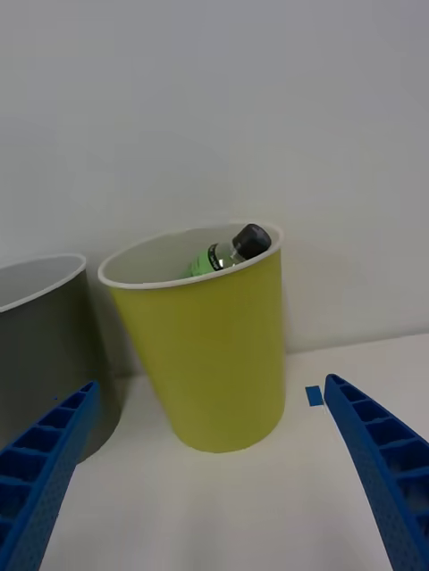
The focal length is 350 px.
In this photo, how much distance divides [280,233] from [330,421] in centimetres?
23.6

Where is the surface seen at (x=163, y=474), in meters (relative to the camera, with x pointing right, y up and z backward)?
(-0.057, -0.214, -0.396)

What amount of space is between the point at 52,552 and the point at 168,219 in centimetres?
38.8

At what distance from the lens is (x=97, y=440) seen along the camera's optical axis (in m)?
0.446

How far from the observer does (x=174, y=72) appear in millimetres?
408

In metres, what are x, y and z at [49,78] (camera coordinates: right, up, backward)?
(-0.194, 0.247, -0.411)

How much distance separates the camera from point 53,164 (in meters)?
0.448

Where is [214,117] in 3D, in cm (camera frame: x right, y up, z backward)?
(0.2, 20.7, -42.6)

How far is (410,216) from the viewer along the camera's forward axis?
47.3cm

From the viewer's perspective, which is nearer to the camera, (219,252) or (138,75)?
(219,252)

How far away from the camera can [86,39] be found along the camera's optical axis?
1.299 ft

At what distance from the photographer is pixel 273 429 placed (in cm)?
42.6

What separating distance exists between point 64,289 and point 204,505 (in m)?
0.267

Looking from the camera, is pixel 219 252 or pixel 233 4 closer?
pixel 219 252

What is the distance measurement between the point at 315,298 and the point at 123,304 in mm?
302

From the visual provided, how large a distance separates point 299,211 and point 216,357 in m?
0.239

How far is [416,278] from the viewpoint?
1.675 feet

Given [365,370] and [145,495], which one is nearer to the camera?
[145,495]

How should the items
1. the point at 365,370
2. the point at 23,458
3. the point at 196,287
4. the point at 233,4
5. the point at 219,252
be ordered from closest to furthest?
the point at 23,458, the point at 196,287, the point at 219,252, the point at 233,4, the point at 365,370

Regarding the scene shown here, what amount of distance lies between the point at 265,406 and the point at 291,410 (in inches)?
2.55

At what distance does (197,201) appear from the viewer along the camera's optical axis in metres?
0.465

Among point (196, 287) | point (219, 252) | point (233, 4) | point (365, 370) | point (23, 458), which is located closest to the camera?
point (23, 458)

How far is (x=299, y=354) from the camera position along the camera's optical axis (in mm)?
555
